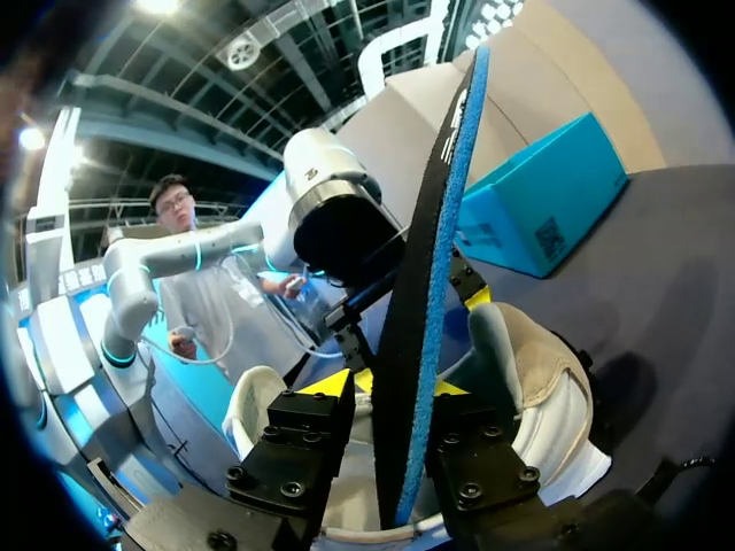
Tell me the distance from the viewpoint to the shoe at [533, 396]. [metres]
0.08 meters.

Tell me the distance from the viewpoint to the spot at [399, 202]. [metres]
1.77 meters.

Tell me the distance from the viewpoint to the spot at [513, 105]. [metres]
1.39 meters.

